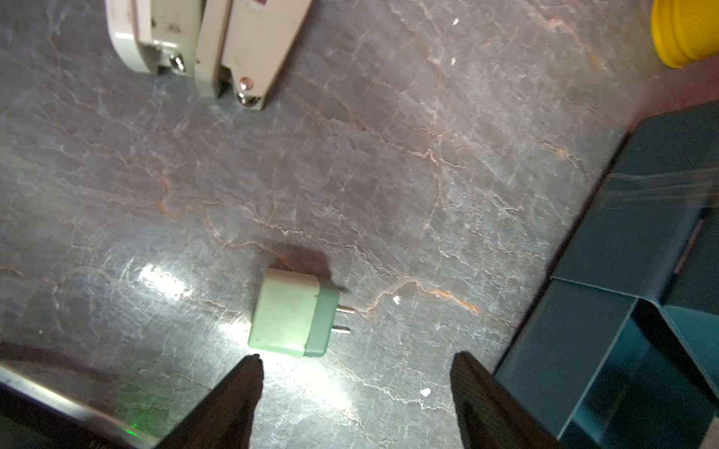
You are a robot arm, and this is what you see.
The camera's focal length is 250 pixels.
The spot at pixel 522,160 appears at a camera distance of 23 centimetres.
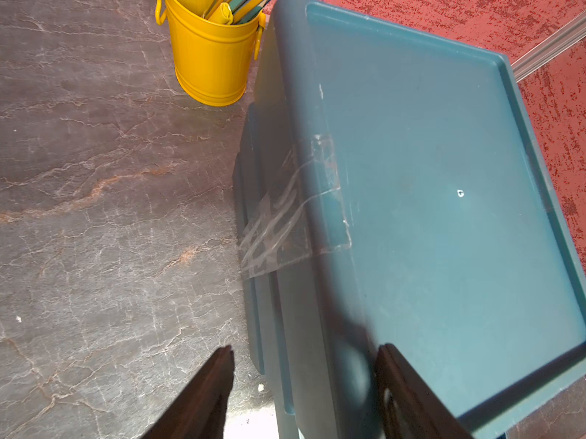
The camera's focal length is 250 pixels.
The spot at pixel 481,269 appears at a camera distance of 13 centimetres.
